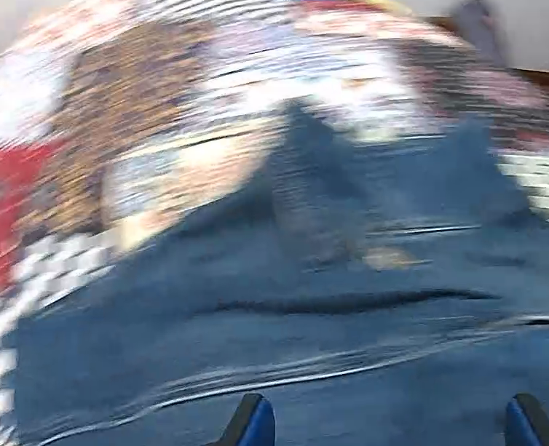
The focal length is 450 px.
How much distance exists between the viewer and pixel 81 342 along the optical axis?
0.262 m

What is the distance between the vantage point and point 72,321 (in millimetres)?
276

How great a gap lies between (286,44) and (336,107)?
203 millimetres

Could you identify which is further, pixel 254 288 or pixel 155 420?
pixel 254 288

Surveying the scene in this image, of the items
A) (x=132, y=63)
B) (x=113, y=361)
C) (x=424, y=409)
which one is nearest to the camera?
(x=424, y=409)

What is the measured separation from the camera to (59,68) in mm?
501

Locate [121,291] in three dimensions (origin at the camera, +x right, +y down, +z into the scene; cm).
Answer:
(-10.1, 4.0, 27.7)

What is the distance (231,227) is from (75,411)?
0.148m

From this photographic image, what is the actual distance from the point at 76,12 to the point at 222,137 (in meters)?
0.429

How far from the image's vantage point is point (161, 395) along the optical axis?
0.739 feet

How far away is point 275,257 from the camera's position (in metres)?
0.269

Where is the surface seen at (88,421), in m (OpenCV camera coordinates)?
(-0.114, 0.106, 0.226)

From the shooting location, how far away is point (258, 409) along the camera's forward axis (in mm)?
105

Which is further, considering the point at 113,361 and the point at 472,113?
the point at 472,113

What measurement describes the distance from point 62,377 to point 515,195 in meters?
0.334

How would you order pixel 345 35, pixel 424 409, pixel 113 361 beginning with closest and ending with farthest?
pixel 424 409, pixel 113 361, pixel 345 35

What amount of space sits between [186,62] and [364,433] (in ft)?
1.472

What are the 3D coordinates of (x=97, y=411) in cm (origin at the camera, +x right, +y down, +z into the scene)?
(-10.8, 10.1, 22.8)

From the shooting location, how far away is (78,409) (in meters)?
0.233

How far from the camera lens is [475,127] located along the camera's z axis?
314 mm

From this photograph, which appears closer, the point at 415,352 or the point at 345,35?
the point at 415,352

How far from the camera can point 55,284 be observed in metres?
0.319

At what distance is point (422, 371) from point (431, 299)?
0.159ft
